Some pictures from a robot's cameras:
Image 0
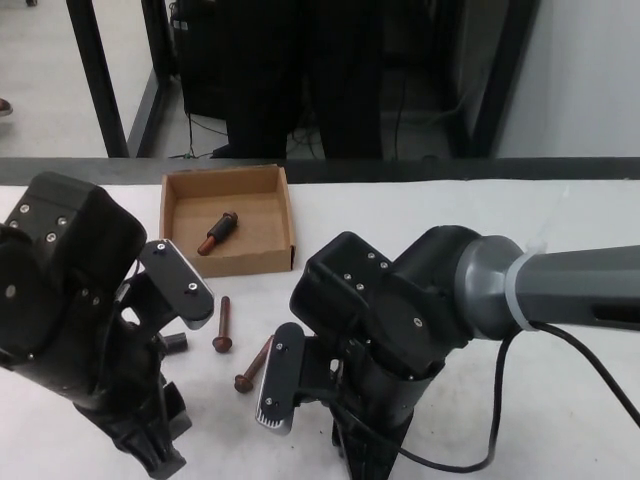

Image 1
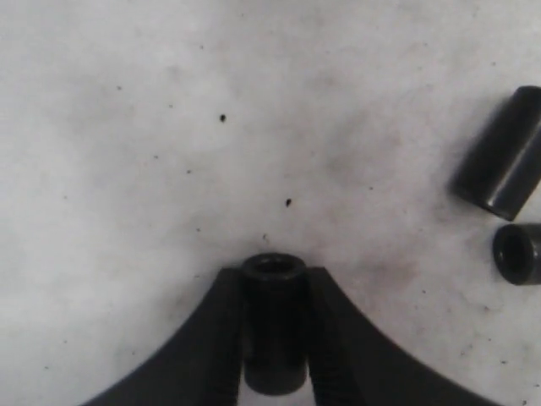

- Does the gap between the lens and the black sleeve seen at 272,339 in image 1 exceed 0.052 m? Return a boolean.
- true
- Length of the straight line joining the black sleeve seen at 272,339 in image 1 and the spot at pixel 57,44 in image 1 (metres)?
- ~0.090 m
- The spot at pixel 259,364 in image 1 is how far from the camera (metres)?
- ~0.110 m
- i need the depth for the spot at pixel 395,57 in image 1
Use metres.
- ~0.113 m
